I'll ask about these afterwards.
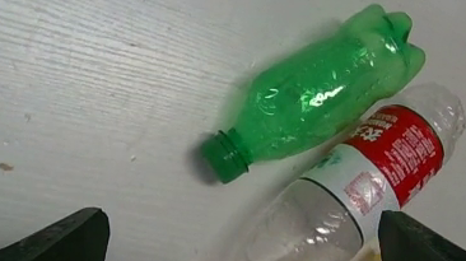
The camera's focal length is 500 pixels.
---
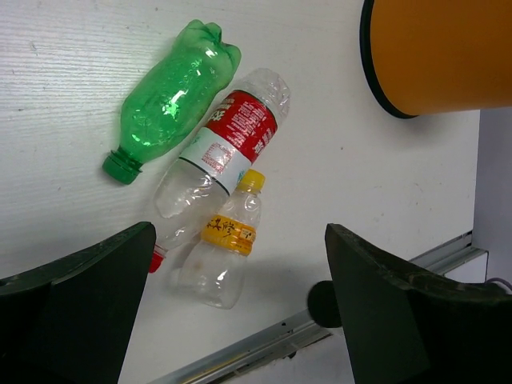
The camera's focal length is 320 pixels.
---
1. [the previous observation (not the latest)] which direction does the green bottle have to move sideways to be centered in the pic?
left
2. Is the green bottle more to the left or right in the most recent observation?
left
